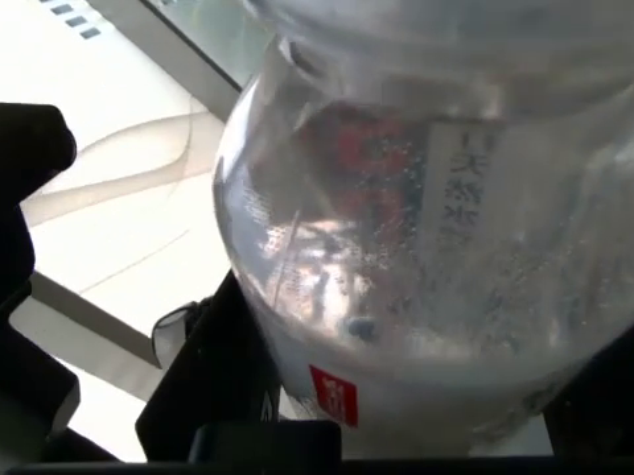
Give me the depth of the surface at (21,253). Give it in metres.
0.177

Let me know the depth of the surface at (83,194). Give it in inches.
42.8

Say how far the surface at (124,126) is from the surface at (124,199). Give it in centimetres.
19.1

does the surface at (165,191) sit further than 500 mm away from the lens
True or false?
true

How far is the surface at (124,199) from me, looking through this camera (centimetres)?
114.7

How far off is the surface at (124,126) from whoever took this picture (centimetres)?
114.9

